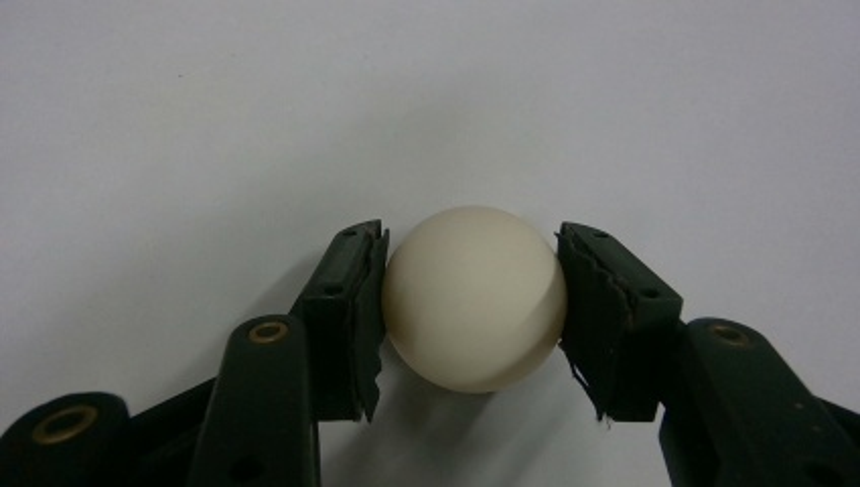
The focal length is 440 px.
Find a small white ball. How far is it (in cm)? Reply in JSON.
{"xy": [471, 299], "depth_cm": 7.1}
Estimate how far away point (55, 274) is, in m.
0.108
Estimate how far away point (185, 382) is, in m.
0.102
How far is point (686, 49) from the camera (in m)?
0.164
